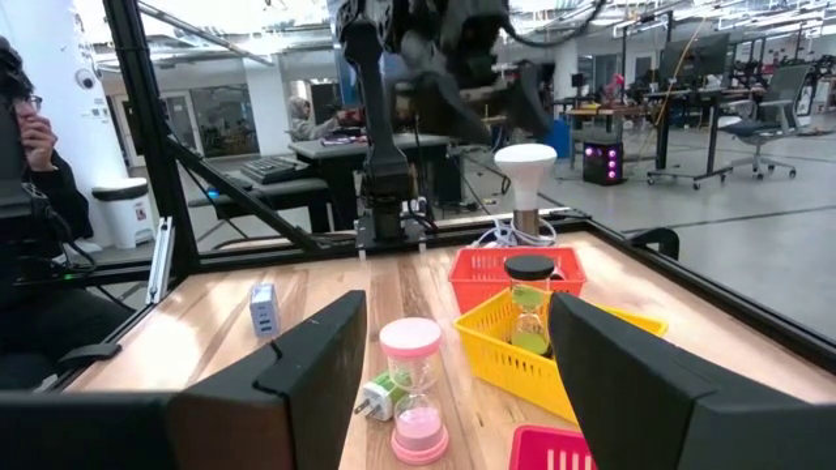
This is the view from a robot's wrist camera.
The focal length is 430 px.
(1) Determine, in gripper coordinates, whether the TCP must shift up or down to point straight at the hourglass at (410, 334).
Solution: down
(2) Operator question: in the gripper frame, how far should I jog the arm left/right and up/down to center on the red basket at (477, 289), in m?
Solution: right: 0.06 metres, then down: 0.17 metres
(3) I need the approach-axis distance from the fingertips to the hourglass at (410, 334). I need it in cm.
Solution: about 16 centimetres
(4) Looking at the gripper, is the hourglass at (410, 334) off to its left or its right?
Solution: left
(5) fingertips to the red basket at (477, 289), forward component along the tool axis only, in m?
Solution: about 0.34 metres
